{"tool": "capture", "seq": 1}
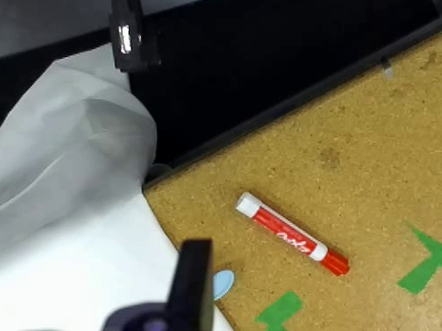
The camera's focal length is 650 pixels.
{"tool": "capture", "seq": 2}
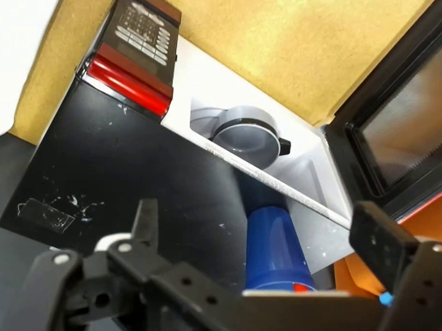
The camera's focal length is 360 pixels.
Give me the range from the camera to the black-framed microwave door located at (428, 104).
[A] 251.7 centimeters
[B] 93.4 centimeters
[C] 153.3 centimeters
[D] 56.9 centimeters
[D] 56.9 centimeters
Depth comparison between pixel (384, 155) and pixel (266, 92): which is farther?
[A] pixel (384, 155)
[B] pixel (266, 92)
[B] pixel (266, 92)
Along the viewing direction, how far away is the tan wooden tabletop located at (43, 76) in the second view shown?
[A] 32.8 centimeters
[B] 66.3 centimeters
[B] 66.3 centimeters
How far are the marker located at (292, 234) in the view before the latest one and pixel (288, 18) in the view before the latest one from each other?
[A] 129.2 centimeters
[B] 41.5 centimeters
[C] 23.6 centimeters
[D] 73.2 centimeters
[D] 73.2 centimeters
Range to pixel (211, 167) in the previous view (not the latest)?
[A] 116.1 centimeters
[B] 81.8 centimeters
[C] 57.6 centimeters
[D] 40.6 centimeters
[C] 57.6 centimeters
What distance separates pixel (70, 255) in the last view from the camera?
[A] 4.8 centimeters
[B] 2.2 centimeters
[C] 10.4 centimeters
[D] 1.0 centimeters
[C] 10.4 centimeters
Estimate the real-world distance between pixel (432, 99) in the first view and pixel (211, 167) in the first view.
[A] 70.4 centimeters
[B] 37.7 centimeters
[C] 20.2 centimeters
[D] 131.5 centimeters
[C] 20.2 centimeters
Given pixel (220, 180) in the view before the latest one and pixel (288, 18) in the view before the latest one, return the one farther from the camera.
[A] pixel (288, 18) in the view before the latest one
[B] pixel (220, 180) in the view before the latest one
[A] pixel (288, 18) in the view before the latest one
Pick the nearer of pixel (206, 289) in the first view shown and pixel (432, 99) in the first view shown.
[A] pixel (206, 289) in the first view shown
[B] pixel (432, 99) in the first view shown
[A] pixel (206, 289) in the first view shown
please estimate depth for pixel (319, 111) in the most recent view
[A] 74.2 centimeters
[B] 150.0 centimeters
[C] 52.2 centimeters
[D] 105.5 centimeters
[A] 74.2 centimeters
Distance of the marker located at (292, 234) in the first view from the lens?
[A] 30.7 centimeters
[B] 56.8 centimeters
[B] 56.8 centimeters
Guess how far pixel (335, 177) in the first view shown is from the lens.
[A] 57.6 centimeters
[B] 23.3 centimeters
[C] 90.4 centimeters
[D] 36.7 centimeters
[A] 57.6 centimeters
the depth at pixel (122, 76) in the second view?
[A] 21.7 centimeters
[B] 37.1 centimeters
[B] 37.1 centimeters
